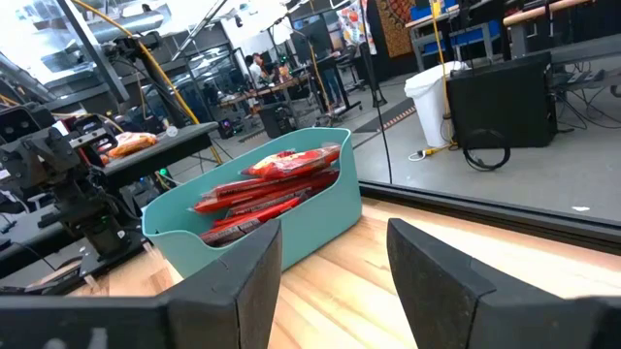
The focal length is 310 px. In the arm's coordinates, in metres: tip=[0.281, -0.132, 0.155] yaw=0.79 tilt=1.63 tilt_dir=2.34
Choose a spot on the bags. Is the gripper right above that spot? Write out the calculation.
Bags: pixel (277, 184)
Spot straight below the gripper: below the picture
Gap right in the picture ~ -0.079 m
Gap up in the picture ~ 0.297 m
Picture right, in the arm's axes = (cos(yaw), sin(yaw)) = (cos(0.79), sin(0.79)) = (0.704, 0.710)
Picture up, in the arm's axes = (-sin(yaw), cos(yaw)) = (-0.710, 0.704)
Move = gap right * picture right + gap up * picture up = -0.079 * (0.704, 0.710) + 0.297 * (-0.710, 0.704) = (-0.266, 0.153) m
Goal = tip + move = (0.281, -0.132) + (-0.266, 0.153) = (0.015, 0.021) m
Distance to move = sqrt((-0.266)**2 + 0.153**2) = 0.307 m
Lined up (within 0.02 m)? 0.307 >= 0.02, so no
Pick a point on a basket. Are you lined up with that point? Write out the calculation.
Basket: pixel (263, 207)
Spot straight below the gripper: below the picture
Gap right in the picture ~ -0.099 m
Gap up in the picture ~ 0.266 m
Picture right, in the arm's axes = (cos(yaw), sin(yaw)) = (cos(0.79), sin(0.79)) = (0.704, 0.710)
Picture up, in the arm's axes = (-sin(yaw), cos(yaw)) = (-0.710, 0.704)
Move = gap right * picture right + gap up * picture up = -0.099 * (0.704, 0.710) + 0.266 * (-0.710, 0.704) = (-0.259, 0.117) m
Goal = tip + move = (0.281, -0.132) + (-0.259, 0.117) = (0.022, -0.015) m
Distance to move = sqrt((-0.259)**2 + 0.117**2) = 0.284 m
Lined up (within 0.02 m)? 0.284 >= 0.02, so no
